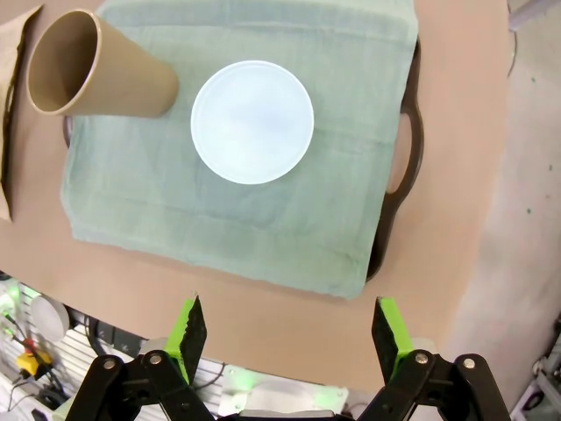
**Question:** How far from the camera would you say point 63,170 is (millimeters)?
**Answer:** Depth: 375mm.

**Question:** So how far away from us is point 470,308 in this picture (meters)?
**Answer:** 1.238m, roughly.

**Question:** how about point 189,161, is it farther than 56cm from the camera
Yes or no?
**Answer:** no

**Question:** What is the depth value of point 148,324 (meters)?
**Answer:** Approximately 0.401m.

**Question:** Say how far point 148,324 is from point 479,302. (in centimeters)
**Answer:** Best guess: 139.2cm.

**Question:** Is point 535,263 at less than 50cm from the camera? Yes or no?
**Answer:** no

